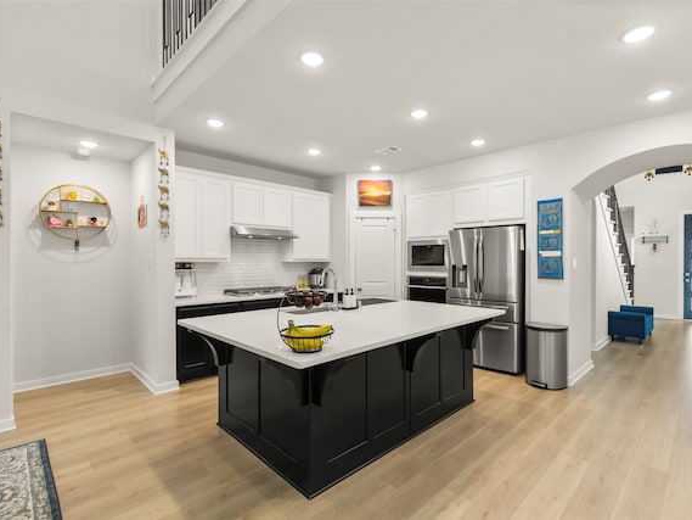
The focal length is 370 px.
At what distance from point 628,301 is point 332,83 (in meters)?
7.26

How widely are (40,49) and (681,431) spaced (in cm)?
612

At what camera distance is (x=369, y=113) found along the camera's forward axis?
3.50 m

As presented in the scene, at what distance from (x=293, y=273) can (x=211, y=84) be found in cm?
331

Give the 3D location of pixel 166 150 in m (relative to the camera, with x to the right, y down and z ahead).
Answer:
(-1.88, -1.15, 3.96)

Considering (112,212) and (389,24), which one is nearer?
(389,24)

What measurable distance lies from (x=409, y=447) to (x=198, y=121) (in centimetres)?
351

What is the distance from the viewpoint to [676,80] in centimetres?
272

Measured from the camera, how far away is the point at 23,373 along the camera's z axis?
4.00 m

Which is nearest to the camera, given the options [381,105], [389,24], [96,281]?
[389,24]

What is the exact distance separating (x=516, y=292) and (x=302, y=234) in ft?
10.0

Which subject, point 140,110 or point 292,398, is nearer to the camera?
point 292,398

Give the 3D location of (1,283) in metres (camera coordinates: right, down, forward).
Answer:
(-2.74, 0.18, 3.07)

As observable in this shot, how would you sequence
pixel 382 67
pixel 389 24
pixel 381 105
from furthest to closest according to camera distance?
1. pixel 381 105
2. pixel 382 67
3. pixel 389 24

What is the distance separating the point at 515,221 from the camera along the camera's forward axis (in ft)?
14.5

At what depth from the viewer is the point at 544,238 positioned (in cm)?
414

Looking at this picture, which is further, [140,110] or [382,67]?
[140,110]

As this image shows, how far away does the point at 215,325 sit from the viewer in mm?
2523

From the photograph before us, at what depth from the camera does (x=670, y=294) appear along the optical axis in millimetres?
7782

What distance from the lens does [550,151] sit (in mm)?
4108

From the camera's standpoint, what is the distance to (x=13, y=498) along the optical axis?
7.13 ft

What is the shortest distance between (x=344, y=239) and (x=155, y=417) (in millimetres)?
3369

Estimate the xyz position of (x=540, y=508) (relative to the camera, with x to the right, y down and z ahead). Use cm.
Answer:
(106, 135, 197)
